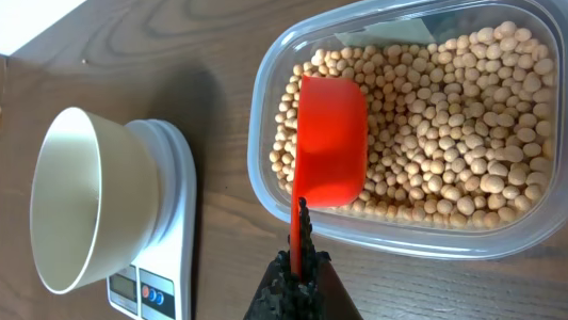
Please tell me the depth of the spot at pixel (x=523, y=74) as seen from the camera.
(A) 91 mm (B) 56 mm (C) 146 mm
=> C
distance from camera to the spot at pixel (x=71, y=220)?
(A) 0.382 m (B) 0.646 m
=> A
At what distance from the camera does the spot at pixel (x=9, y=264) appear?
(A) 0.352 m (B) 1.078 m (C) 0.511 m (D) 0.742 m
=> D
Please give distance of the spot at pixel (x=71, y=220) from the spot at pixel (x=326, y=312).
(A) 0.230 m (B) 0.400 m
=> B
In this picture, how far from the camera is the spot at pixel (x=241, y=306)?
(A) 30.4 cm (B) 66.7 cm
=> A
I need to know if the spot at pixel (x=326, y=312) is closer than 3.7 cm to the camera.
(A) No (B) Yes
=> A
